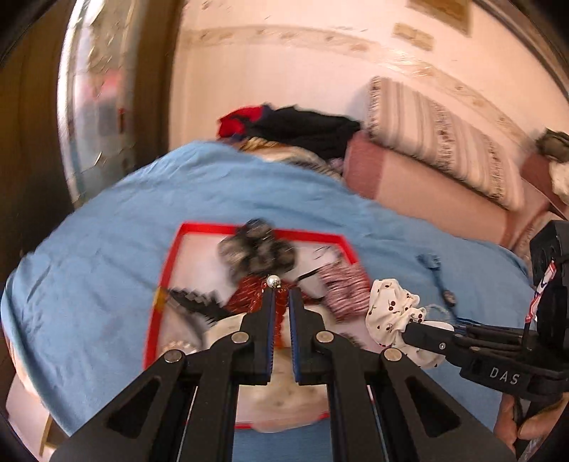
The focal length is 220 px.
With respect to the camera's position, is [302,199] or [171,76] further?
[171,76]

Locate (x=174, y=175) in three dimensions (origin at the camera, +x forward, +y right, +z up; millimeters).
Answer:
(476, -267, 154)

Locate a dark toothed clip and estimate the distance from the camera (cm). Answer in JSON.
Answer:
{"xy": [193, 302], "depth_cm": 19.6}

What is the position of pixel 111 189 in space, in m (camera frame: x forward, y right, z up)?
(0.383, -0.398, 0.114)

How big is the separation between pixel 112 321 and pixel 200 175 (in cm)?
41.1

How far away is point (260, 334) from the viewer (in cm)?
8.2

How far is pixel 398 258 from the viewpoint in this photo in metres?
0.39

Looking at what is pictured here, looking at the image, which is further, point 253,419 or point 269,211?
point 269,211

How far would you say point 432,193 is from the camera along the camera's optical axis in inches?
22.71

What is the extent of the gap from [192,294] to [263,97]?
35.43 inches

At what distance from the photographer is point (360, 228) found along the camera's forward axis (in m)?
0.45

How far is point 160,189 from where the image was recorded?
1.379ft

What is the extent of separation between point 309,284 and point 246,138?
1.824ft

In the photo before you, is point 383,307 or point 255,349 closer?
point 255,349

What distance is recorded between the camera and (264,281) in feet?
0.75

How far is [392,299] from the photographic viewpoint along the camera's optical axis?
0.517 feet

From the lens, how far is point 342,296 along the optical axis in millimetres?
244

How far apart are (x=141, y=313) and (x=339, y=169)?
2.164ft
